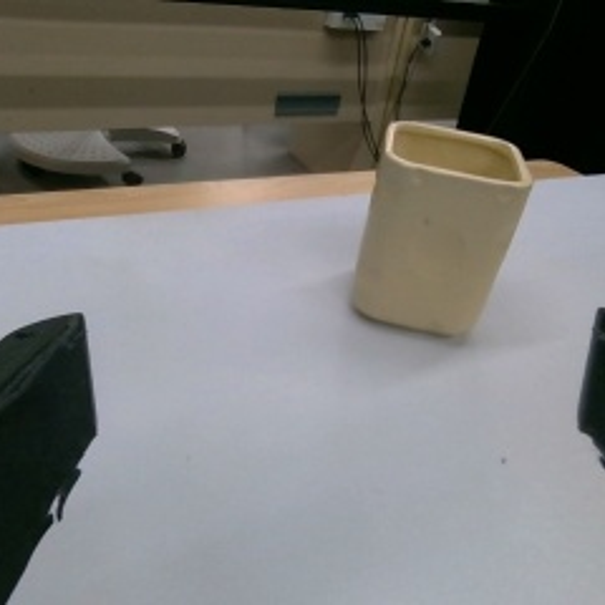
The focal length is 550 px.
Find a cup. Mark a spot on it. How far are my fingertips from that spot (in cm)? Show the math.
Where the fingertips would meet: pixel (324, 339), depth ≈ 11.4 cm
Cup: pixel (452, 185), depth ≈ 29.0 cm
Forward = object depth - fingertip depth = 29.0 - 11.4 = 17.6 cm
Right of the fingertips ≈ 8.3 cm
Down from the fingertips ≈ -7.0 cm
Straight-line distance = √(forward² + right² + down²) = √(17.6² + 8.3² + (-7.0)²) = 20.7 cm
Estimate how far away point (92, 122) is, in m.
1.387
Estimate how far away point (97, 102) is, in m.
1.362
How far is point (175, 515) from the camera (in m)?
0.231
